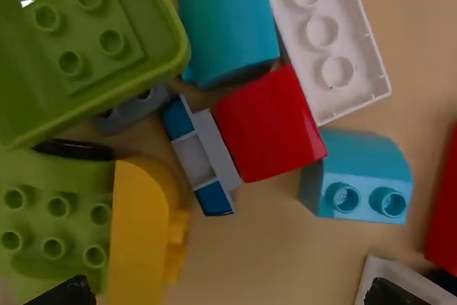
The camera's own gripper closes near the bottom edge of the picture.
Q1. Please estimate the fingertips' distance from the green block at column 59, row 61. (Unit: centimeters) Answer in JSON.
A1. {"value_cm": 9.7}

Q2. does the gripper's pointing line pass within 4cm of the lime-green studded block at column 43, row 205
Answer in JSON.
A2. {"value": false}

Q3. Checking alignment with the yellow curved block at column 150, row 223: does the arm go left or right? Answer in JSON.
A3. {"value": "left"}

